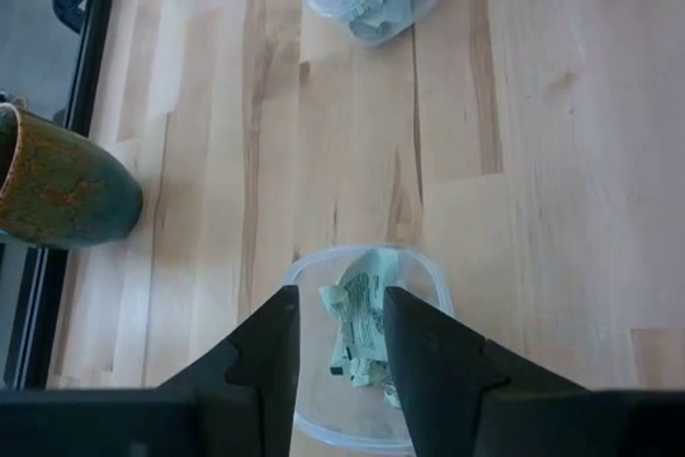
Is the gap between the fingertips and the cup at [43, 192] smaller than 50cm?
Yes.

